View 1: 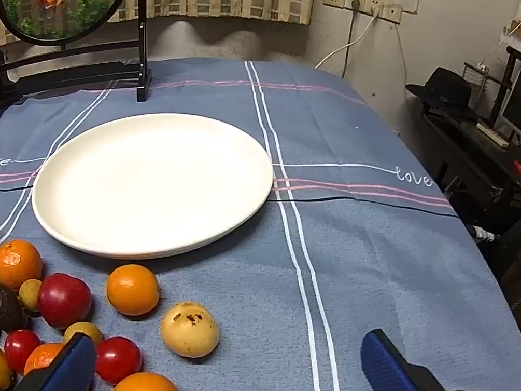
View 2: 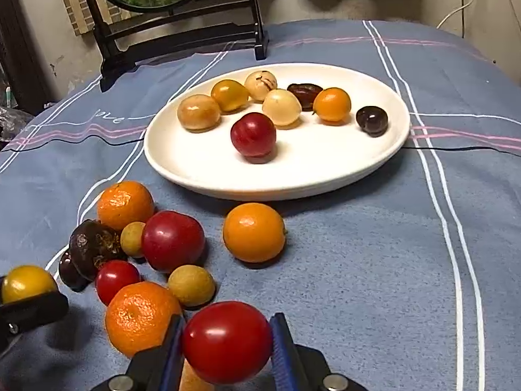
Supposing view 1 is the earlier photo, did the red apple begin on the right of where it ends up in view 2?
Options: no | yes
no
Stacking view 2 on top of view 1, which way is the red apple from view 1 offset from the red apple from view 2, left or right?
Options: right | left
left
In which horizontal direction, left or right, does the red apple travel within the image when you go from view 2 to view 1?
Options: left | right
left
